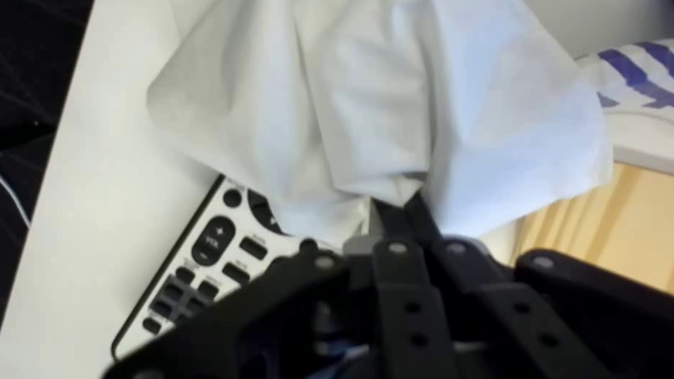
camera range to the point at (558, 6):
187 millimetres
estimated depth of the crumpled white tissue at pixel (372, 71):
152 millimetres
